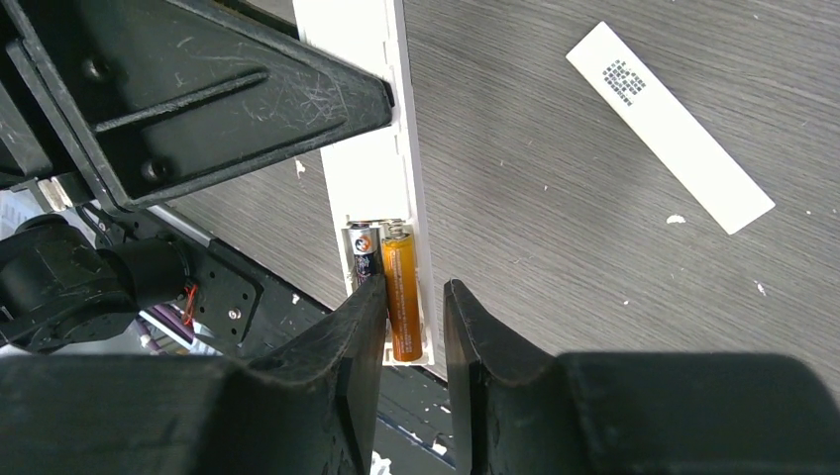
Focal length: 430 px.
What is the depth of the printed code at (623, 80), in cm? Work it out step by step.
Physical size: about 2.4 cm
Edge pixels: (609, 66), (636, 94)
Apparent size = sqrt((636 - 609)^2 + (94 - 66)^2) = 39 px
Depth = focal length * physical size / apparent size = 430 * 2.4 / 39 = 26.5 cm
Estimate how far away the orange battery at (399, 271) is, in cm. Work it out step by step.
Physical size: about 5.0 cm
Edge pixels: (396, 221), (407, 362)
Apparent size = sqrt((407 - 396)^2 + (362 - 221)^2) = 141 px
Depth = focal length * physical size / apparent size = 430 * 5.0 / 141 = 15.2 cm
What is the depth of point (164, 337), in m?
0.442
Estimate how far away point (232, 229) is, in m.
0.391
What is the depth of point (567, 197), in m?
0.289
